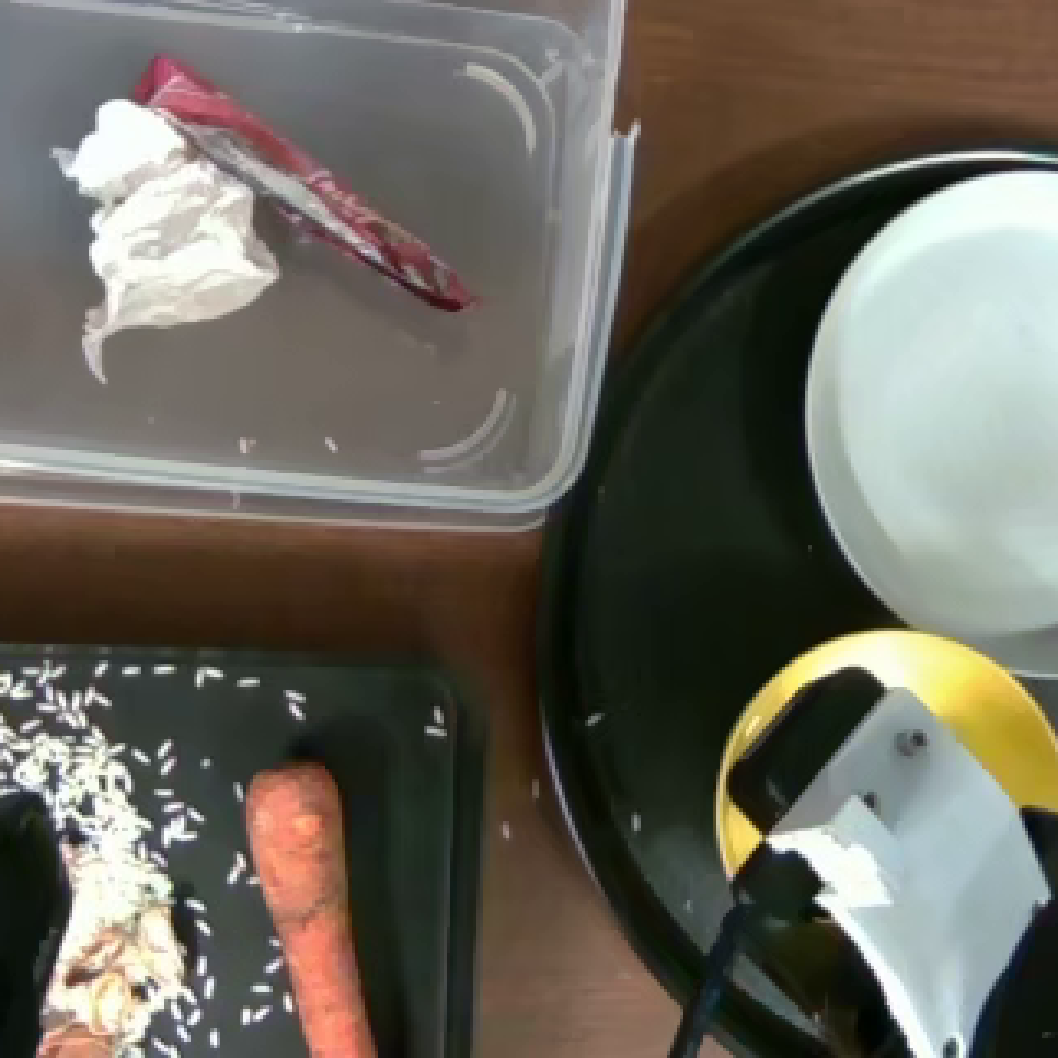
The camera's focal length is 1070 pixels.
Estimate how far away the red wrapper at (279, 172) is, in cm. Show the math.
Physical size ≈ 13.1 cm
Opposite edges: (145, 72), (458, 306)
Apparent size = sqrt((458 - 145)^2 + (306 - 72)^2) = 391 px
Distance from the camera = focal length * physical size / apparent size = 1070 * 13.1 / 391 = 35.8 cm
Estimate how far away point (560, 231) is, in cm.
39.1
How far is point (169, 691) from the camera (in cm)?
36.2
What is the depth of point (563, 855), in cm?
37.6
